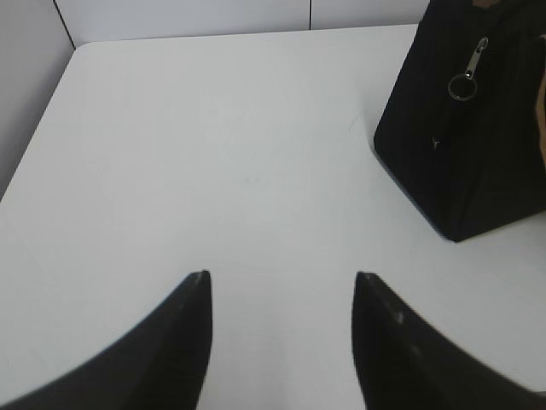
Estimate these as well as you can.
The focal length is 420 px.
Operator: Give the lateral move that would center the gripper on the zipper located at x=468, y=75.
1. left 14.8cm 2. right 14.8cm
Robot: 2
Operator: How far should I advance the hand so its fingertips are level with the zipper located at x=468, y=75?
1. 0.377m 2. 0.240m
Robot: 2
